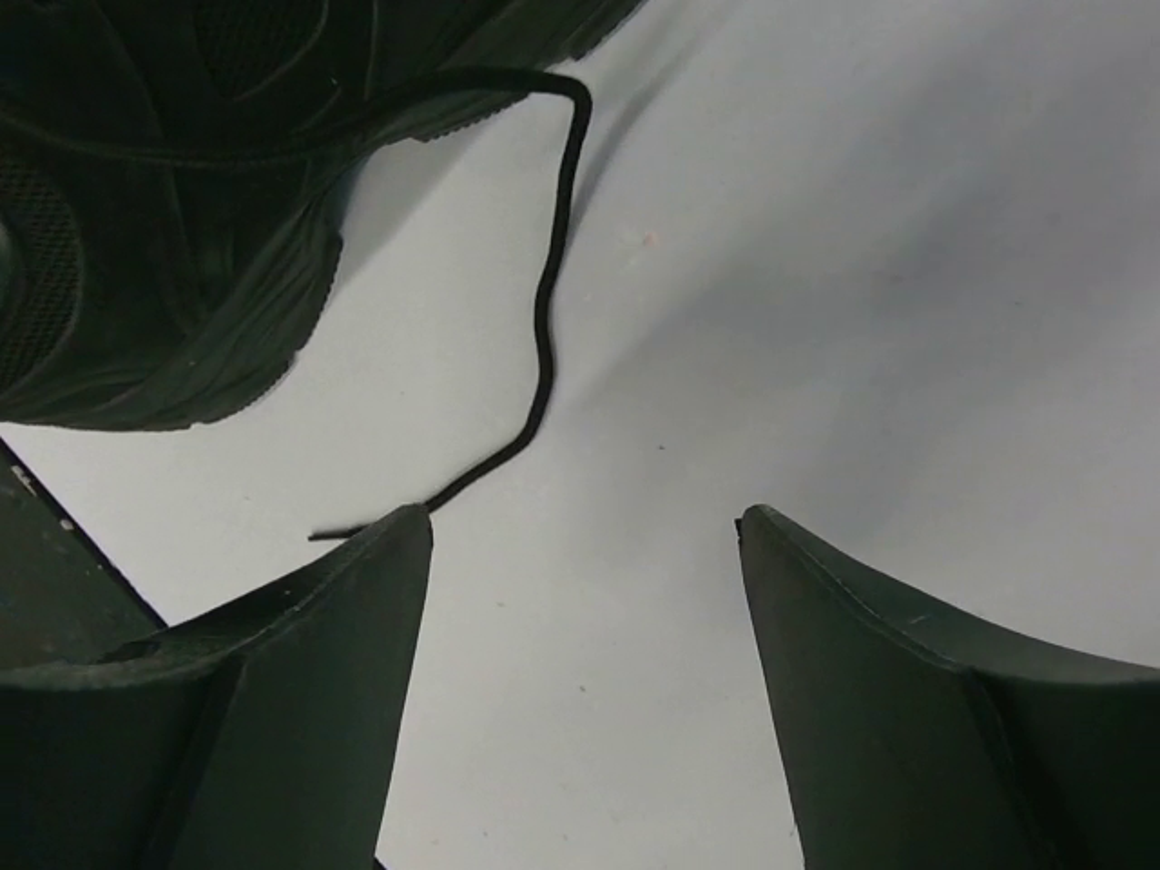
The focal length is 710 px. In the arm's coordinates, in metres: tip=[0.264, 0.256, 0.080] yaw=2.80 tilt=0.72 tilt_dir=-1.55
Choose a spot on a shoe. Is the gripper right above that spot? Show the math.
Shoe: at (187, 140)
Going straight down, the gripper lands at: (647, 454)
Offset right in the image ~ -0.064 m
Offset up in the image ~ 0.075 m
Image right, in the arm's axes = (cos(yaw), sin(yaw)) = (cos(2.80), sin(2.80)) = (-0.942, 0.335)
Image up, in the arm's axes = (-sin(yaw), cos(yaw)) = (-0.335, -0.942)
Move = offset right * image right + offset up * image up = -0.064 * (-0.942, 0.335) + 0.075 * (-0.335, -0.942) = (0.035, -0.092) m
New position = tip + move = (0.264, 0.256) + (0.035, -0.092) = (0.299, 0.164) m
Length of the move = sqrt(0.035**2 + (-0.092)**2) = 0.098 m
Lined up (within 0.02 m)? 0.098 >= 0.02, so no
